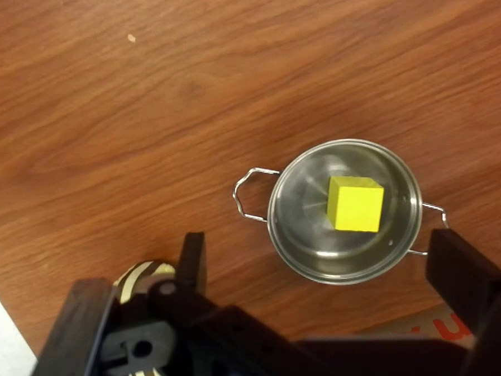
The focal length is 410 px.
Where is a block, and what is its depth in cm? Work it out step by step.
Pixel: (358, 208)
Edges: (327, 201), (382, 206)
Size in pixels = √((382 - 327)² + (206 - 201)²) = 55 px
Real size ≈ 3.7 cm
Distance = focal length × real size / size in pixels = 410 × 3.7 / 55 = 27.6 cm
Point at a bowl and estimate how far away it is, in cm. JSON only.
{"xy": [298, 224], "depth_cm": 30.7}
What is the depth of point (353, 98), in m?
0.283
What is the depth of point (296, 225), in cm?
30.7
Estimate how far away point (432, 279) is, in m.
0.160
